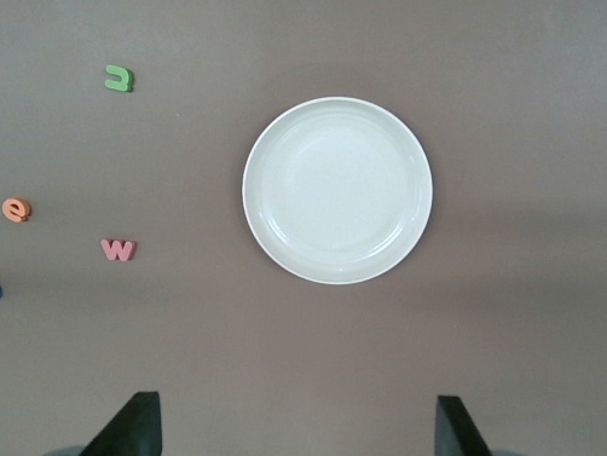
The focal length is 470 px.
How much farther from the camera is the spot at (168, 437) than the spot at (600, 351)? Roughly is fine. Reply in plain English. The front-to-back separation from the spot at (600, 351) back to the spot at (168, 437) is 8 centimetres.
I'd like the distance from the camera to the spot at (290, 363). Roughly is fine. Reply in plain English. The spot at (290, 363) appears at a camera distance of 57 centimetres.
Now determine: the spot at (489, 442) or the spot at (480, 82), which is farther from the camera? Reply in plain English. In terms of distance to the camera, between the spot at (489, 442) and the spot at (480, 82) the larger belongs to the spot at (489, 442).
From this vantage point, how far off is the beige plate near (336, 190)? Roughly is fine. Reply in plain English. The beige plate near (336, 190) sits 51 centimetres from the camera.
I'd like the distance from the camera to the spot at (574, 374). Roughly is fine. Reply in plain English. From where the picture was taken, the spot at (574, 374) is about 54 centimetres away.
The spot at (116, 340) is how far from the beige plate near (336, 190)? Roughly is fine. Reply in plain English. The segment joining the beige plate near (336, 190) and the spot at (116, 340) has a length of 33 centimetres.
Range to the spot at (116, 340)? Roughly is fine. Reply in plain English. The spot at (116, 340) appears at a camera distance of 58 centimetres.
